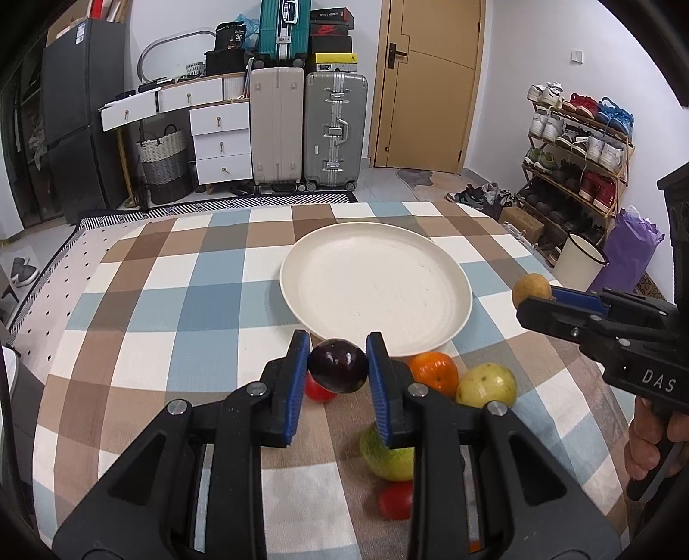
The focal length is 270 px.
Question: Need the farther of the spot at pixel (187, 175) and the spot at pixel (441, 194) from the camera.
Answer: spot at pixel (441, 194)

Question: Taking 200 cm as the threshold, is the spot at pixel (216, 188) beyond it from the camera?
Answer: Nope.

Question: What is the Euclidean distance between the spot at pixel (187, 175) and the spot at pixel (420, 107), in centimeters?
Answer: 180

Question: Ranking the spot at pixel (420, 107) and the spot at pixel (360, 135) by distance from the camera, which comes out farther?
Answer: spot at pixel (420, 107)

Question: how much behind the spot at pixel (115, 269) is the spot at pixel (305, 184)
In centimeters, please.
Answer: 127

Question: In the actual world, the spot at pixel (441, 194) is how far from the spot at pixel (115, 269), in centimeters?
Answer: 187

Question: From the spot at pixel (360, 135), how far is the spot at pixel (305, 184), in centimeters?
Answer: 45

